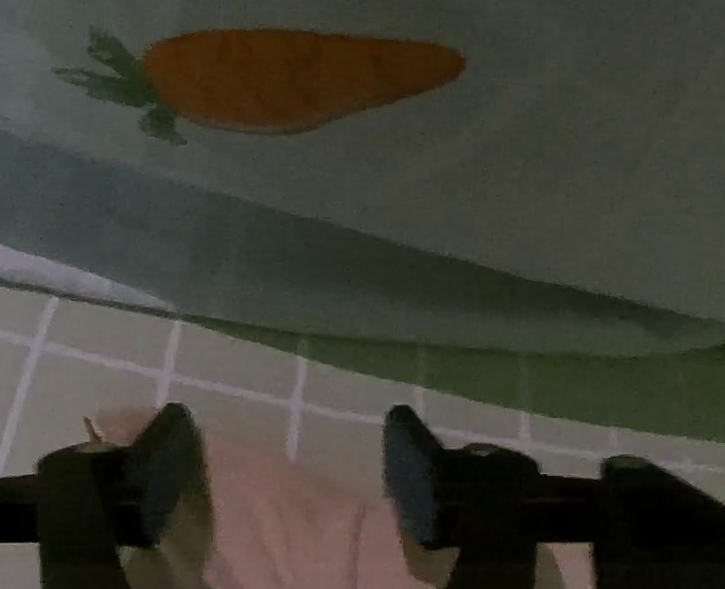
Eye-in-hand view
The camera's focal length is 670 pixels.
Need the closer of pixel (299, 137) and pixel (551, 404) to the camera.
pixel (299, 137)

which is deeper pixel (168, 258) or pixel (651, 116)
pixel (168, 258)

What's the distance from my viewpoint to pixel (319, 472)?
approximately 0.177 m

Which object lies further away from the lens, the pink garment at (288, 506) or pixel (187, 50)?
the pink garment at (288, 506)

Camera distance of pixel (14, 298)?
approximately 0.175 m

